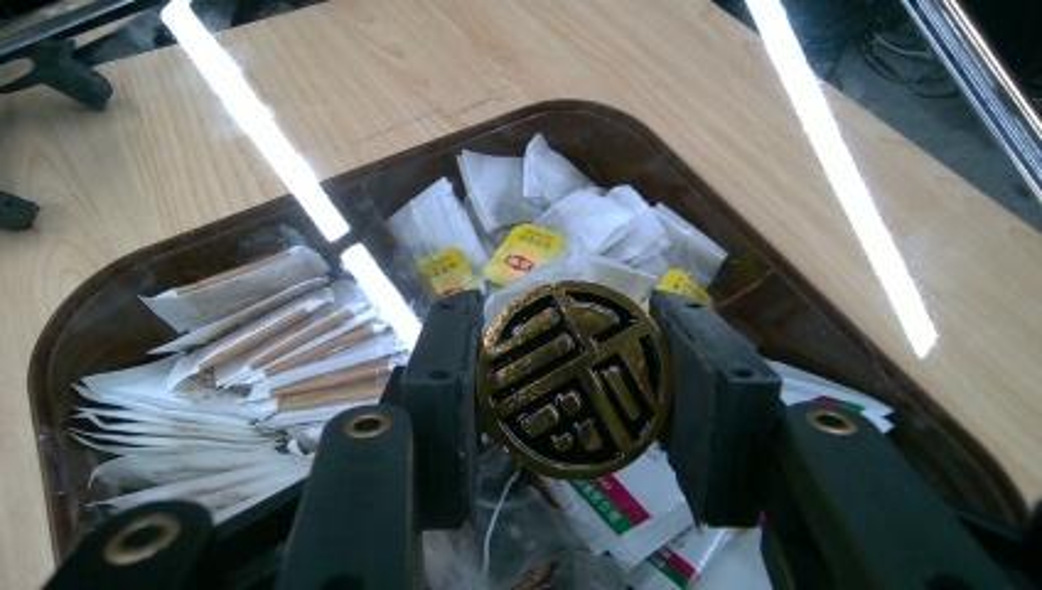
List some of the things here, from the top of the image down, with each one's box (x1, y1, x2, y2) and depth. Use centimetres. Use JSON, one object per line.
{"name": "brown plastic tray", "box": [29, 101, 1027, 556], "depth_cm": 19.1}
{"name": "white paper packet", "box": [523, 133, 592, 209], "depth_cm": 25.6}
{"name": "white paper packet", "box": [457, 150, 543, 234], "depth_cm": 24.4}
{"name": "white paper packet", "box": [388, 177, 489, 270], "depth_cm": 23.5}
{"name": "white tea bag", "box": [600, 184, 671, 263], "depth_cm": 22.9}
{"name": "white tea bag", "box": [533, 189, 632, 253], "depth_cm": 22.9}
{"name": "white tea bag", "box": [654, 204, 727, 288], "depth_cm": 23.5}
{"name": "white paper packet", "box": [140, 246, 329, 332], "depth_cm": 20.6}
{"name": "white tea bag", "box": [585, 256, 656, 302], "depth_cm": 21.3}
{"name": "white paper packet", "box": [150, 278, 329, 354], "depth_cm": 20.3}
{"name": "white paper packet", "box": [167, 288, 334, 388], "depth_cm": 20.7}
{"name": "white paper packet", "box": [769, 361, 892, 433], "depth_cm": 21.1}
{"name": "white paper packet", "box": [543, 445, 693, 570], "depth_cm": 17.3}
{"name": "white paper packet", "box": [91, 447, 297, 489], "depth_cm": 16.8}

